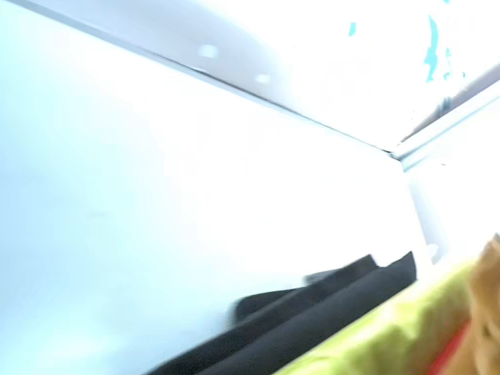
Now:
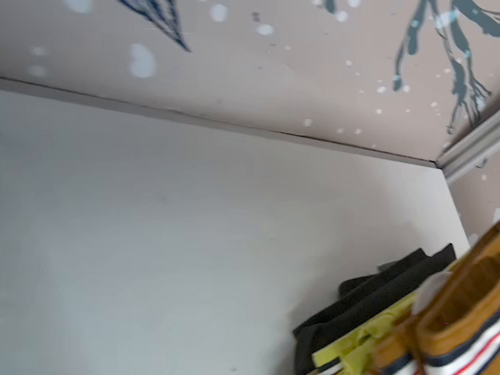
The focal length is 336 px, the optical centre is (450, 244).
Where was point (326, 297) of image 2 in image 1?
[200, 326]
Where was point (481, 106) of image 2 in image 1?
[453, 92]
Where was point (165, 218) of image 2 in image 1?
out of view
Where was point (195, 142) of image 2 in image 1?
out of view
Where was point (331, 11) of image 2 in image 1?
out of view
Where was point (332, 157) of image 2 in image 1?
[246, 110]
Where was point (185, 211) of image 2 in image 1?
out of view
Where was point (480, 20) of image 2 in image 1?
out of view
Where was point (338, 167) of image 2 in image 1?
[254, 126]
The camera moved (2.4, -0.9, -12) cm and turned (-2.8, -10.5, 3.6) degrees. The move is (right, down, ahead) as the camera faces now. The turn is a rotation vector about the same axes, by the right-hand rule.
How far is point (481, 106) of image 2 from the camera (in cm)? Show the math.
Same point in image 1: (453, 92)
Lens distortion: small, but non-square pixels can throw off triangulation
Depth by eye ~ 60.3 cm
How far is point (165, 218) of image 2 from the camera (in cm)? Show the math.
Same point in image 1: out of view, so can't triangulate
Depth by eye ~ 27.2 cm
